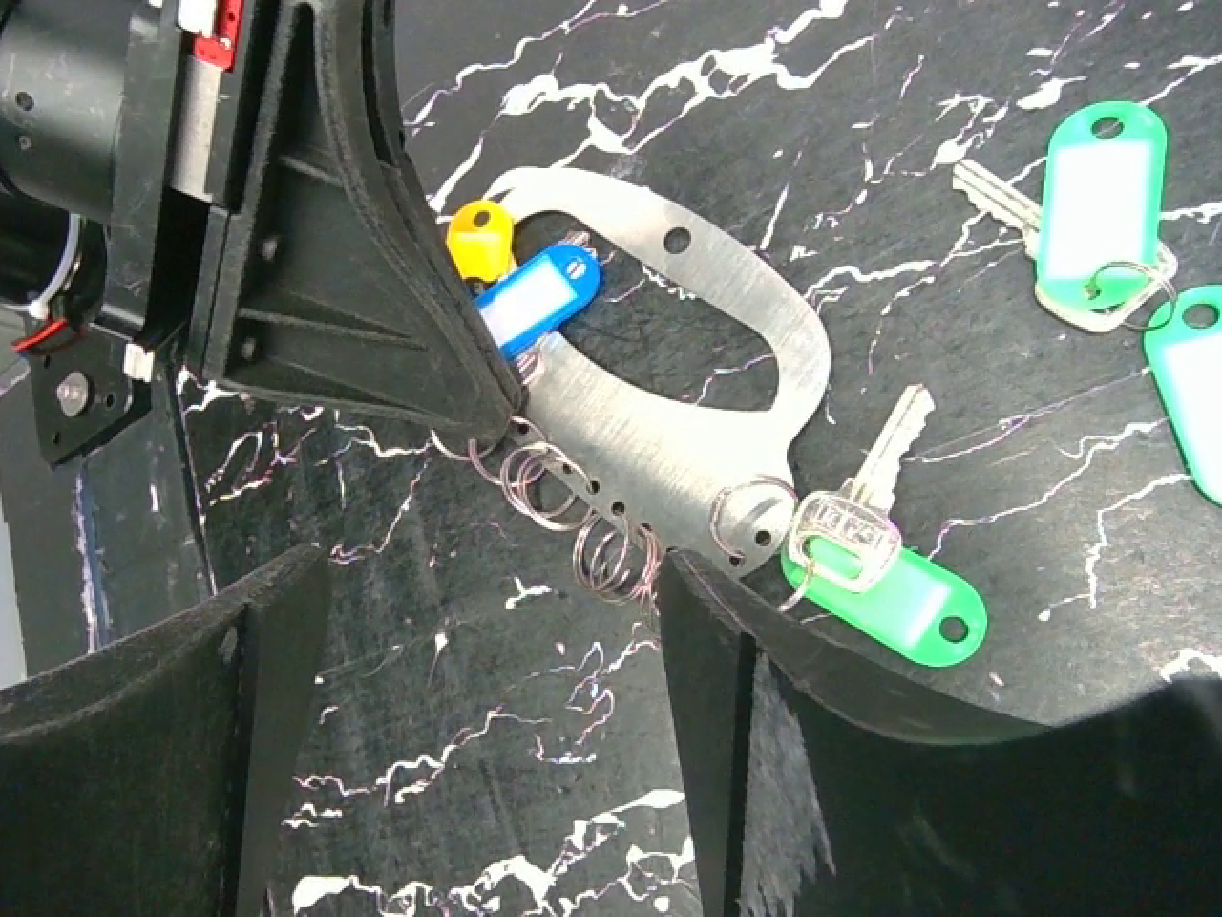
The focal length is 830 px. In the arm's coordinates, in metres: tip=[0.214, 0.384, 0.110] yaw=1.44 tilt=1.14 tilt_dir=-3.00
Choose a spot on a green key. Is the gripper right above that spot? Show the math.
Green key: pixel (1106, 148)
Where the gripper would land: (668, 585)
Error right in the image ≈ 0.111 m
Error up in the image ≈ 0.093 m
Image right, in the arm's axes = (cos(yaw), sin(yaw)) = (cos(1.44), sin(1.44)) = (0.130, 0.991)
Image up, in the arm's axes = (-sin(yaw), cos(yaw)) = (-0.991, 0.130)
Move = error right * image right + error up * image up = 0.111 * (0.130, 0.991) + 0.093 * (-0.991, 0.130) = (-0.078, 0.122) m
New position = tip + move = (0.214, 0.384) + (-0.078, 0.122) = (0.136, 0.506) m
Length of the move = sqrt((-0.078)^2 + 0.122^2) = 0.145 m
Lined up (within 0.02 m)? 0.145 >= 0.02, so no
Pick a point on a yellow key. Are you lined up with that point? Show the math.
Yellow key: pixel (482, 224)
Where the gripper would land: (668, 585)
Error right in the image ≈ -0.054 m
Error up in the image ≈ 0.116 m
Image right, in the arm's axes = (cos(yaw), sin(yaw)) = (cos(1.44), sin(1.44)) = (0.130, 0.991)
Image up, in the arm's axes = (-sin(yaw), cos(yaw)) = (-0.991, 0.130)
Move = error right * image right + error up * image up = -0.054 * (0.130, 0.991) + 0.116 * (-0.991, 0.130) = (-0.122, -0.038) m
New position = tip + move = (0.214, 0.384) + (-0.122, -0.038) = (0.092, 0.346) m
Length of the move = sqrt((-0.122)^2 + (-0.038)^2) = 0.128 m
Lined up (within 0.02 m)? 0.128 >= 0.02, so no
